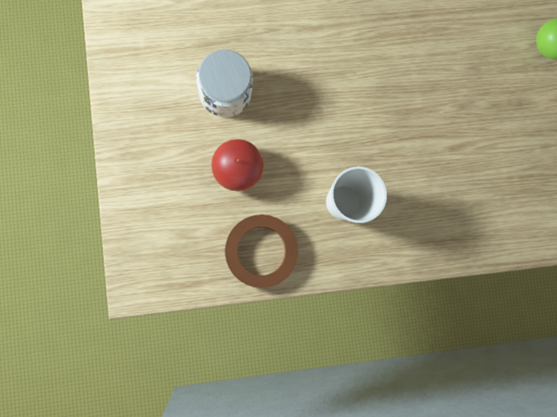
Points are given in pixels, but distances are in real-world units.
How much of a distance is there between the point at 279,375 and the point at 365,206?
3.389ft

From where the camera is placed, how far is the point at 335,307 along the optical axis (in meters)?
1.878

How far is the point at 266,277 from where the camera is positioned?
916 mm

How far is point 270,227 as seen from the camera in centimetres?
92.3

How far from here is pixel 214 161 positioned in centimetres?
89.1

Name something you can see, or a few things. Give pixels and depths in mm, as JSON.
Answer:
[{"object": "cup", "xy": [357, 195], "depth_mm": 960}, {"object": "jar", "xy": [224, 83], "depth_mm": 864}]

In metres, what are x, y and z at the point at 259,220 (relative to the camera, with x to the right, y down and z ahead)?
(-0.029, 0.019, 0.923)

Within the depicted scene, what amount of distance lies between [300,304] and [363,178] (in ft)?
3.422

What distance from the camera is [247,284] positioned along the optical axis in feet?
2.995

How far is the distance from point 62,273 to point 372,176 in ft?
4.168

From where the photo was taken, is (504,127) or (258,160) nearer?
(258,160)

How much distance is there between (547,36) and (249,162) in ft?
1.757

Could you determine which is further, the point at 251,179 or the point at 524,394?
the point at 524,394

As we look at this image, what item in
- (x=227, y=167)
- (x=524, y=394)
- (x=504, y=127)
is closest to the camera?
(x=227, y=167)

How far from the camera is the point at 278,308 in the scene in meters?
1.863

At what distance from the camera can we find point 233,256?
3.001 feet

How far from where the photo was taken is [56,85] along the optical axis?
6.116 feet

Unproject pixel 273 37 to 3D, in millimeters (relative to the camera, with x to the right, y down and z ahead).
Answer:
(-8, -284, 975)
